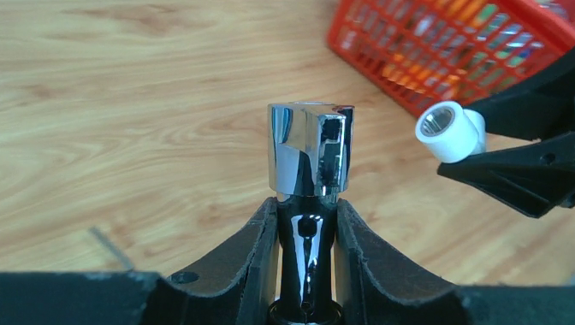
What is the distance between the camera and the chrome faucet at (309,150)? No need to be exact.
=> 12cm.
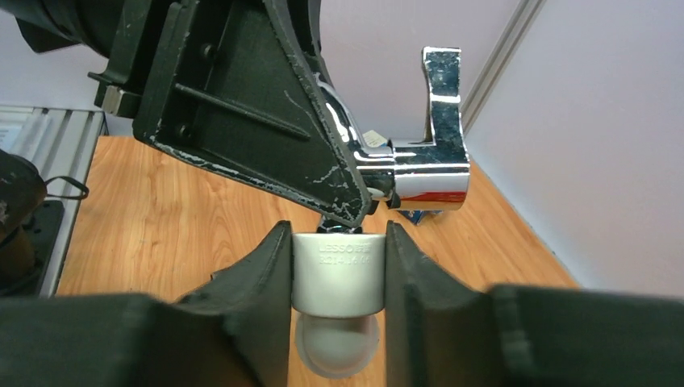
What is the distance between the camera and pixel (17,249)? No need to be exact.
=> 31cm.
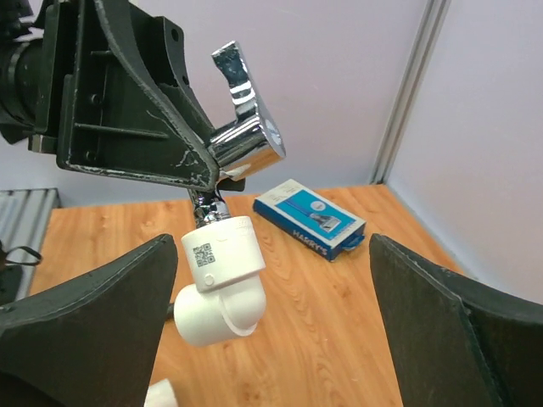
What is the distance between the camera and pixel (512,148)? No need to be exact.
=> 58cm.
